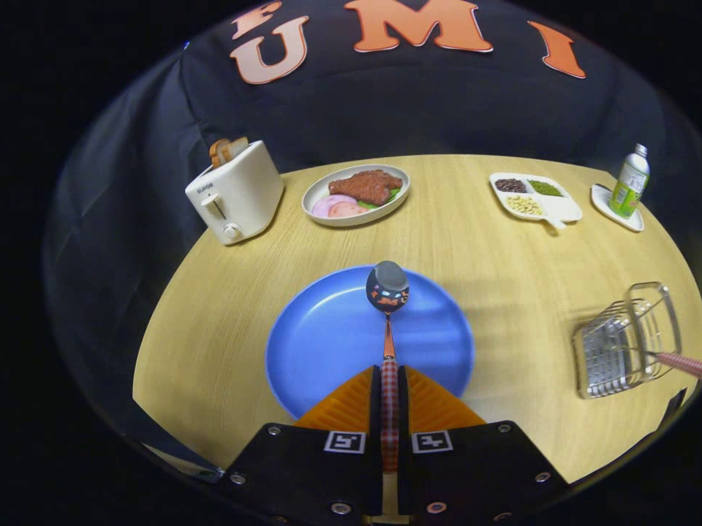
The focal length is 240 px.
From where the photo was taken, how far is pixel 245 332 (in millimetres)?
286

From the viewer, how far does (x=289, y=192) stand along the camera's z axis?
1.882 feet

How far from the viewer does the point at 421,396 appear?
9.3 cm

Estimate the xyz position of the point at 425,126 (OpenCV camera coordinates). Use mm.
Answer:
(187, -441, 538)

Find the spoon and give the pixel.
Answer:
(388, 321)

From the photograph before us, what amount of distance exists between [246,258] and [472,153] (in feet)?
2.147

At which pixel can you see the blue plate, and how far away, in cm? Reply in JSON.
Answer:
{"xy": [325, 336], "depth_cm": 24.6}

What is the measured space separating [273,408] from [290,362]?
0.066 m

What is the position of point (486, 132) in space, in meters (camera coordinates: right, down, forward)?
(0.353, -0.428, 0.491)

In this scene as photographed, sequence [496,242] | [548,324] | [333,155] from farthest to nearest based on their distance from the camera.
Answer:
[333,155]
[496,242]
[548,324]

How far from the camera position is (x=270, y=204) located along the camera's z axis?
18.25 inches

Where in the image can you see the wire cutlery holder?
(621,343)

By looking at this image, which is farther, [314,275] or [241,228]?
[241,228]

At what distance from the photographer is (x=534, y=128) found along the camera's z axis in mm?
416

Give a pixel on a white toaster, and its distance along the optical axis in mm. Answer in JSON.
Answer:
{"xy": [235, 191], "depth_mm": 365}

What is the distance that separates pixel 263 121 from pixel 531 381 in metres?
0.971

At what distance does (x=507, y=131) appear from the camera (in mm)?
462

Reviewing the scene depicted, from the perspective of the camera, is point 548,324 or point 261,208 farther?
point 261,208

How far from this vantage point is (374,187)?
1.356 ft

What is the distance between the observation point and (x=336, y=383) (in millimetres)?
204

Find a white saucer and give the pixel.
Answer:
(605, 201)

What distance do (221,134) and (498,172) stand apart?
0.948 metres

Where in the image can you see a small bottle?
[629,183]
